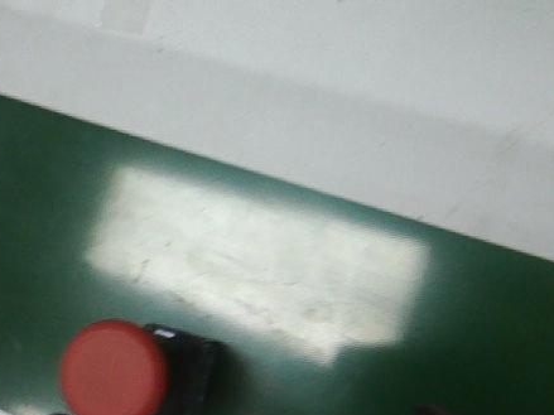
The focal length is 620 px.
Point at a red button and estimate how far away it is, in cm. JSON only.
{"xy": [112, 375], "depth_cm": 20.1}
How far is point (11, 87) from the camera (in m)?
0.399
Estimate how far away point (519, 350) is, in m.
0.248
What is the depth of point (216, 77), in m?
0.368
